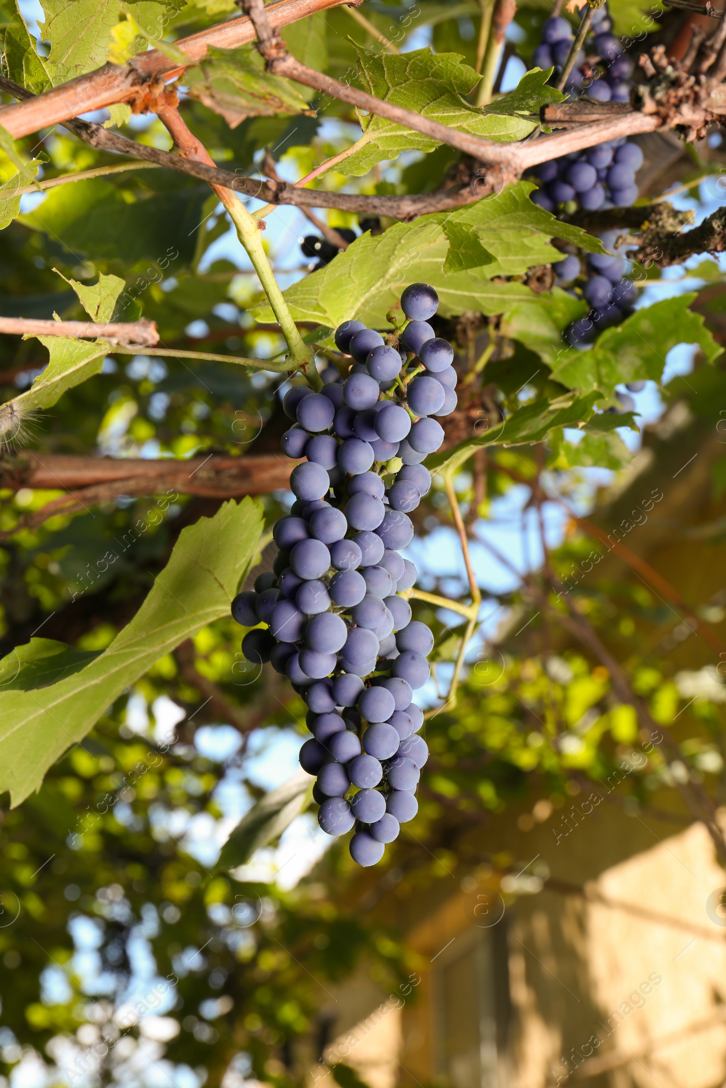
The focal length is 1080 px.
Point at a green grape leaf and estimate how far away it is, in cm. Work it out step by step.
Location: (427, 264)
Endpoints: (257, 313), (583, 231)
Size in the image = √((583 − 257)² + (313 − 231)²) = 336 px
True size ≈ 12.6 cm
Distance from the camera = focal length × true size / size in the image = 1080 × 12.6 / 336 = 40.5 cm
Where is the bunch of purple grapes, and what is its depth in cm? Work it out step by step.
Location: (358, 570)
Endpoints: (354, 857), (406, 287)
Size in the image = √((406 − 354)² + (857 − 287)²) = 572 px
True size ≈ 19.2 cm
Distance from the camera = focal length × true size / size in the image = 1080 × 19.2 / 572 = 36.3 cm
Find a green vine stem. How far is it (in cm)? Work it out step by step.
Location: (250, 247)
Endpoints: (172, 106), (320, 389)
Size in the image = √((320 − 172)² + (389 − 106)²) = 319 px
True size ≈ 10.4 cm
Distance from the camera = focal length × true size / size in the image = 1080 × 10.4 / 319 = 35.2 cm
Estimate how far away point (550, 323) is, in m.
0.51
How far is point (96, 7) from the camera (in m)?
0.39
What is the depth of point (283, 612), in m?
0.36
